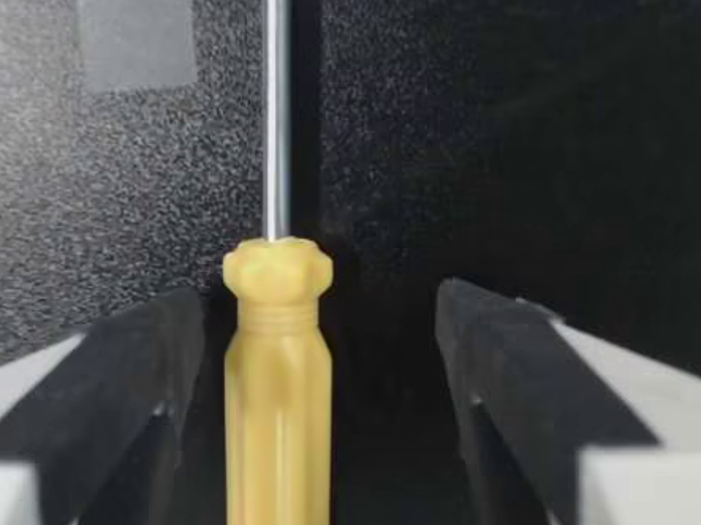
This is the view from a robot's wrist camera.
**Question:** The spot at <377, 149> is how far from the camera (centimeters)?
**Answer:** 16.2 centimeters.

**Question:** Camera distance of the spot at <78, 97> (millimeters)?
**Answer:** Approximately 165 millimeters.

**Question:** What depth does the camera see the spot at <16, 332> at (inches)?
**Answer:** Approximately 6.8 inches.

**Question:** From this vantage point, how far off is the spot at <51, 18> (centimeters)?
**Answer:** Its depth is about 16.3 centimeters.

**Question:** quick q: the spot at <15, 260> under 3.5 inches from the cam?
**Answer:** no

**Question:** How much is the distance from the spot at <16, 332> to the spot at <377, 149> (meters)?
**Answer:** Around 0.070 meters.

